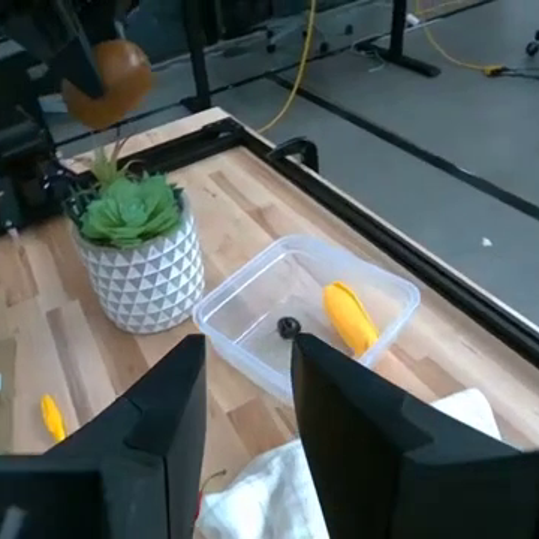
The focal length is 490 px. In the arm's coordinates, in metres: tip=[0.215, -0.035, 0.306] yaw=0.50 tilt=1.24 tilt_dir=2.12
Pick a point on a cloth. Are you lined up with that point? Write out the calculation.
Cloth: pixel (267, 506)
Spot straight below the gripper: below the image
Offset right in the image ≈ -0.014 m
Offset up in the image ≈ 0.098 m
Image right, in the arm's axes = (cos(yaw), sin(yaw)) = (cos(0.50), sin(0.50)) = (0.878, 0.479)
Image up, in the arm's axes = (-sin(yaw), cos(yaw)) = (-0.479, 0.878)
Move = offset right × image right + offset up × image up = -0.014 × (0.878, 0.479) + 0.098 × (-0.479, 0.878) = (-0.059, 0.079) m
Target = tip + move = (0.215, -0.035) + (-0.059, 0.079) = (0.156, 0.044) m
Length of the move = √((-0.059)² + 0.079²) = 0.099 m
Lined up (within 0.02 m)? 0.099 ≥ 0.02, so no
